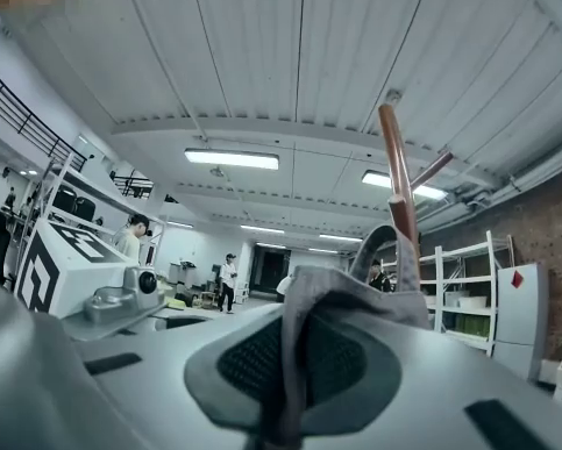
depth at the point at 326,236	4.19 metres.
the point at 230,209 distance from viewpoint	4.33 metres.
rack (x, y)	397,178
